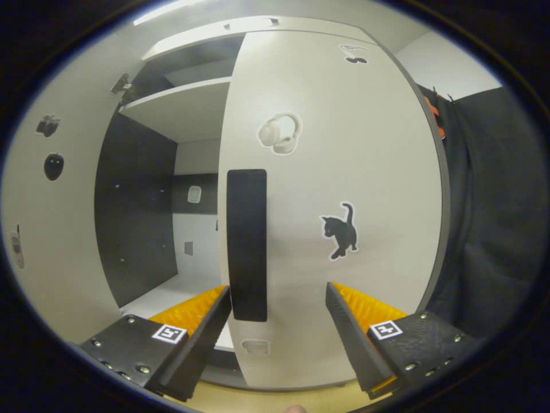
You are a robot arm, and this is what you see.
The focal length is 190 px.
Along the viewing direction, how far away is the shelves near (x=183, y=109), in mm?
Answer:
The depth is 269 mm.
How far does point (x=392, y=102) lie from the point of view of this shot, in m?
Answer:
Roughly 0.154 m.
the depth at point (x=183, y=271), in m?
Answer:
It's 0.448 m away.
